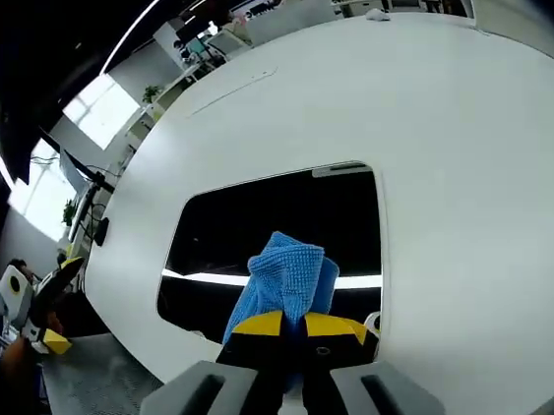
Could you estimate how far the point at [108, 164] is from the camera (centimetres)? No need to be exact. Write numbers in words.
three hundred fifty-six centimetres

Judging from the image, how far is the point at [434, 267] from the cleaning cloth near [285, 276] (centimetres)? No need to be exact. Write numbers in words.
ten centimetres

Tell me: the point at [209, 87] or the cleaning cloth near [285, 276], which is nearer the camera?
the cleaning cloth near [285, 276]

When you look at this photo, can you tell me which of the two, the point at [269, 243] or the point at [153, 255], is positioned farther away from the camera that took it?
the point at [153, 255]

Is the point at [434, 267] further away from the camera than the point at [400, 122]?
no

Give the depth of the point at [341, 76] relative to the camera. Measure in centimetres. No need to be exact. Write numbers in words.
twenty-seven centimetres

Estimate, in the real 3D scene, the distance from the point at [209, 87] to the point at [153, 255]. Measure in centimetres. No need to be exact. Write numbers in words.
seventy centimetres

